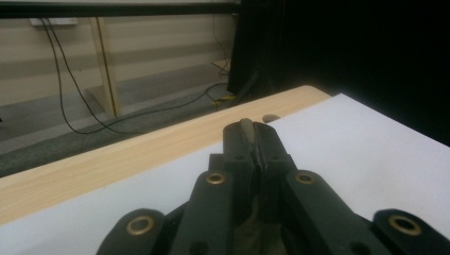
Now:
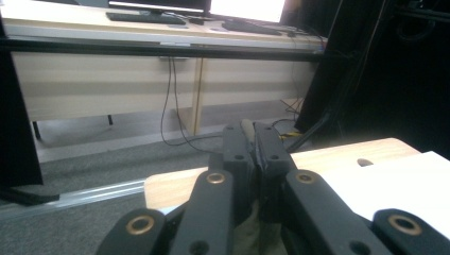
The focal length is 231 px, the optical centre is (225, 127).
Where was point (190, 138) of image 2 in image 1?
[110, 122]
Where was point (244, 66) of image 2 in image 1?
[157, 28]
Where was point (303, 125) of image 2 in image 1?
[234, 87]
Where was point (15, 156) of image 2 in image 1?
out of view
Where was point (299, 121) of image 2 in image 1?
[230, 83]
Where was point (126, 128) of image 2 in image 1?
[24, 122]
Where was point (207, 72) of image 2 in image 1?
[110, 40]
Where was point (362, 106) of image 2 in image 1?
[288, 58]
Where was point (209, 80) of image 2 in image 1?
[116, 49]
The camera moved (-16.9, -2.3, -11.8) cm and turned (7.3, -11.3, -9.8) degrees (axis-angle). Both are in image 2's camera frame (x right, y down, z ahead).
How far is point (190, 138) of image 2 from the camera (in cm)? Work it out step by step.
Same point in image 1: (110, 122)
Lens distortion: small
Corrected for the turn = (110, 122) rotated by (-7.3, 11.3, 9.8) degrees = (162, 136)
Disparity in x = 162 − 190 = -28 px
Pixels from centre = 162 − 225 = -63 px
Depth = (focal length × move right − pixels from centre × move ahead) ÷ disparity = (231 × (-16.9) − (-63) × (-11.8)) ÷ (-28) = (-3903.9 − 743.4) ÷ (-28) = -4647.3 ÷ (-28) = 166.0 cm
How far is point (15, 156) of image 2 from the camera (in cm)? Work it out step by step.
Same point in image 1: out of view, so can't triangulate
Depth ≈ 92.2 cm
